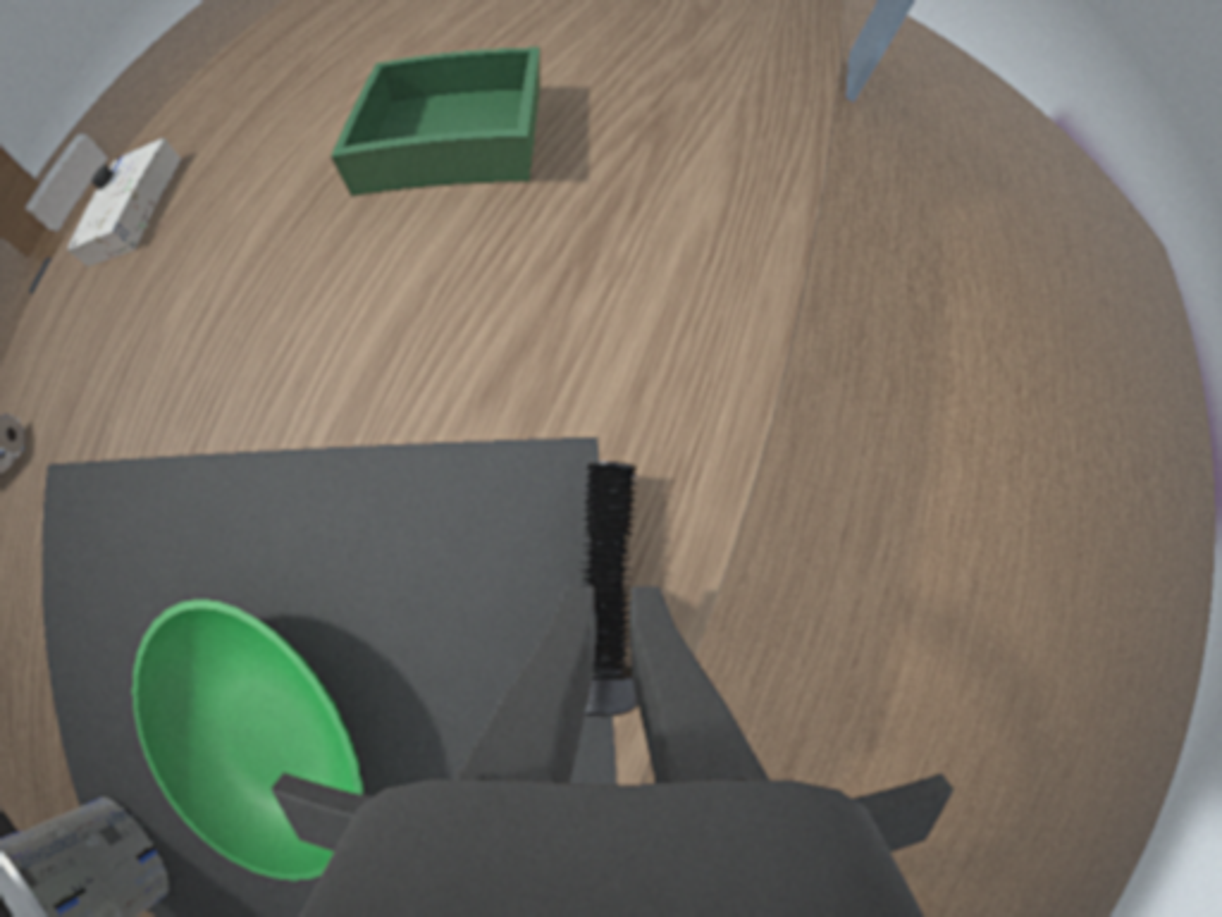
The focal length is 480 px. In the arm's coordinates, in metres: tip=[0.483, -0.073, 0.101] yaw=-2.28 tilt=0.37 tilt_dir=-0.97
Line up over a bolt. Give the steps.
Bolt: at (607, 583)
Going straight down, the gripper lands at: (609, 611)
Offset right in the picture ≈ -0.001 m
Offset up in the picture ≈ 0.010 m
Picture right, in the arm's axes = (cos(yaw), sin(yaw)) = (cos(-2.28), sin(-2.28)) = (-0.651, -0.759)
Picture up, in the arm's axes = (-sin(yaw), cos(yaw)) = (0.759, -0.651)
Move = offset right × picture right + offset up × picture up = -0.001 × (-0.651, -0.759) + 0.010 × (0.759, -0.651) = (0.008, -0.006) m
New position = tip + move = (0.483, -0.073) + (0.008, -0.006) = (0.491, -0.079) m
Distance to move = √(0.008² + (-0.006)²) = 0.010 m
Lined up already (within 0.02 m)? 0.010 < 0.02, so yes
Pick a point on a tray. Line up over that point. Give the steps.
Tray: at (442, 108)
Going straight down, the gripper lands at: (609, 611)
Offset right in the picture ≈ -0.102 m
Offset up in the picture ≈ 0.280 m
Picture right, in the arm's axes = (cos(yaw), sin(yaw)) = (cos(-2.28), sin(-2.28)) = (-0.651, -0.759)
Picture up, in the arm's axes = (-sin(yaw), cos(yaw)) = (0.759, -0.651)
Move = offset right × picture right + offset up × picture up = -0.102 × (-0.651, -0.759) + 0.280 × (0.759, -0.651) = (0.279, -0.105) m
New position = tip + move = (0.483, -0.073) + (0.279, -0.105) = (0.762, -0.178) m
Distance to move = √(0.279² + (-0.105)²) = 0.298 m
Lined up already (within 0.02 m)? 0.298 ≥ 0.02, so no
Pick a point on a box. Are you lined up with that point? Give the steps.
Box: at (134, 206)
Going straight down, the gripper lands at: (609, 611)
Offset right in the picture ≈ -0.336 m
Offset up in the picture ≈ 0.232 m
Picture right, in the arm's axes = (cos(yaw), sin(yaw)) = (cos(-2.28), sin(-2.28)) = (-0.651, -0.759)
Picture up, in the arm's axes = (-sin(yaw), cos(yaw)) = (0.759, -0.651)
Move = offset right × picture right + offset up × picture up = -0.336 × (-0.651, -0.759) + 0.232 × (0.759, -0.651) = (0.395, 0.104) m
New position = tip + move = (0.483, -0.073) + (0.395, 0.104) = (0.878, 0.031) m
Distance to move = √(0.395² + 0.104²) = 0.408 m
Lined up (within 0.02 m)? 0.408 ≥ 0.02, so no
